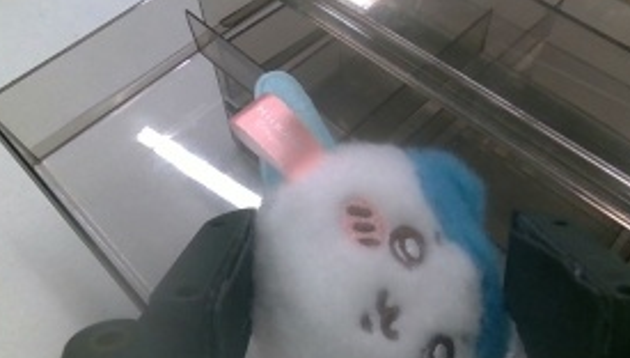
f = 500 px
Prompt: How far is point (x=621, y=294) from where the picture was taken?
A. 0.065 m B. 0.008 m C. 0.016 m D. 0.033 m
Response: A.

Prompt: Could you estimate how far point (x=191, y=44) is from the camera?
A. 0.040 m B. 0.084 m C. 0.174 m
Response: C.

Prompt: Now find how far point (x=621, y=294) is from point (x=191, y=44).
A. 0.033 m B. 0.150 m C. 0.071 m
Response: B.

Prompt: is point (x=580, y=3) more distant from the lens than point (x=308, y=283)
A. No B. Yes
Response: B.

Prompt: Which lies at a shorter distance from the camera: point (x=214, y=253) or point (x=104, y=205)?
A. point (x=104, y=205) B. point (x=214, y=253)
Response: B.

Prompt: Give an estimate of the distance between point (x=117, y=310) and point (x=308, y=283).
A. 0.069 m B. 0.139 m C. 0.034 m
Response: B.

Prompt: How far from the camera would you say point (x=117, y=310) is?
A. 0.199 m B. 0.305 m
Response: A.

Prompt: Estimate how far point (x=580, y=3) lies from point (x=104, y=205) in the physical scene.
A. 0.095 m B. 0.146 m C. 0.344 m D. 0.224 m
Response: D.

